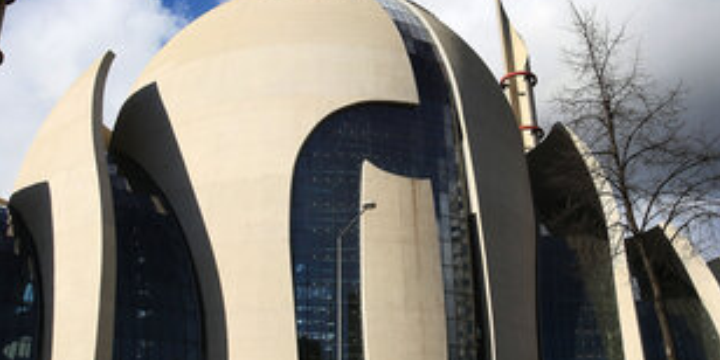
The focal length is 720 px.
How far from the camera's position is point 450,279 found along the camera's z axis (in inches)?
1077

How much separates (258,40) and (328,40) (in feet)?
9.82

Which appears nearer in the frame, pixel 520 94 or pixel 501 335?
pixel 501 335

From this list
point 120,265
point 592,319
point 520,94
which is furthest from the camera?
point 520,94

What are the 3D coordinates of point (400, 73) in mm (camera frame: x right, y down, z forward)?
(1778, -4541, 30909)

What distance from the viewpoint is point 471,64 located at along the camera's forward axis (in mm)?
34250

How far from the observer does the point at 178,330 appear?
2618 centimetres

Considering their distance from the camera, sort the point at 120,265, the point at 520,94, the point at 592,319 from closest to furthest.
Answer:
1. the point at 120,265
2. the point at 592,319
3. the point at 520,94

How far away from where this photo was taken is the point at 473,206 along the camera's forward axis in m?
29.0

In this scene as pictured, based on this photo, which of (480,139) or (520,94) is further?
(520,94)

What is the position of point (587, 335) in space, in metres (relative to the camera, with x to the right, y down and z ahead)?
(9.93, 6.74, 30.87)

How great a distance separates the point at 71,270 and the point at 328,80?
1224 cm

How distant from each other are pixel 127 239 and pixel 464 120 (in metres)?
14.3

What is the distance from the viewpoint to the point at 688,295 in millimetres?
33802

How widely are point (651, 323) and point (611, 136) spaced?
19.2 m

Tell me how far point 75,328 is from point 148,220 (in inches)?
207

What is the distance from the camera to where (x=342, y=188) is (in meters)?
28.0

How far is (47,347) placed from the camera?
24.8 m

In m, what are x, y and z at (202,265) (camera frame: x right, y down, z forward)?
(-5.90, 3.20, 27.34)

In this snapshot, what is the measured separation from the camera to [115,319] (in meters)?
25.7

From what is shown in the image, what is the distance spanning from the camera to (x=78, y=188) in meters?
26.1

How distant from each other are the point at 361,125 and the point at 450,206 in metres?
4.88
